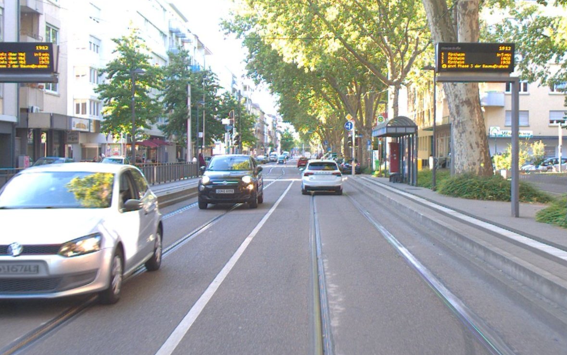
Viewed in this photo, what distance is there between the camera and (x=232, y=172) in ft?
78.6

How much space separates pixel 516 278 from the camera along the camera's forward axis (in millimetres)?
8879

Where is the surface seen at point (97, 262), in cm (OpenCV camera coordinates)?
(-194, 84, 829)

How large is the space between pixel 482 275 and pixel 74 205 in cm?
509

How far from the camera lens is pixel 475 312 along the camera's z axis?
7861mm

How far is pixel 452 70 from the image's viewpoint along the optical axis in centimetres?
1608

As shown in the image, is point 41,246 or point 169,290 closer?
point 41,246

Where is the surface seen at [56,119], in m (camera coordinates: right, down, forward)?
(-12.69, -3.08, 44.18)

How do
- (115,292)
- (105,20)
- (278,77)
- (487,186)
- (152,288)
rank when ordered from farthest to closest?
1. (105,20)
2. (278,77)
3. (487,186)
4. (152,288)
5. (115,292)

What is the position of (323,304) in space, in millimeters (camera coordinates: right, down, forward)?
(429, 1285, 8268)

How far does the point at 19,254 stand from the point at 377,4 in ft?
142

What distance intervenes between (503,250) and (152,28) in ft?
239

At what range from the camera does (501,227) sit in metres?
13.4

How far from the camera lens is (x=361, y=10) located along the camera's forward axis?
4537 centimetres

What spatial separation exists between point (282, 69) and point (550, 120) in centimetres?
2748

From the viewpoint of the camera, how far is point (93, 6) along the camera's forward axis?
6946 centimetres

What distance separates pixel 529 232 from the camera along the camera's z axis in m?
12.3

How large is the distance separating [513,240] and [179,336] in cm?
611

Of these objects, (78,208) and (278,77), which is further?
(278,77)

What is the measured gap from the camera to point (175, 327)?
7123 mm

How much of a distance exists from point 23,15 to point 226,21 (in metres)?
30.3

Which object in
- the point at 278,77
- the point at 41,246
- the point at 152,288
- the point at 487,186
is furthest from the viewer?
the point at 278,77

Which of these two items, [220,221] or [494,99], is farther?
[494,99]
